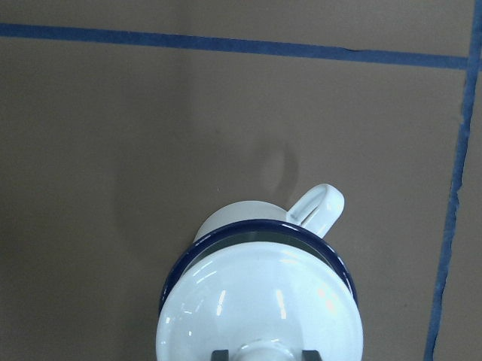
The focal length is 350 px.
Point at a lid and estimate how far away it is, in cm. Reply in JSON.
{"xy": [260, 301], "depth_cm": 15.5}
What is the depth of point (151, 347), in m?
0.296
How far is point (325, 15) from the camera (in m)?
0.266
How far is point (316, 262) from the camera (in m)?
0.163
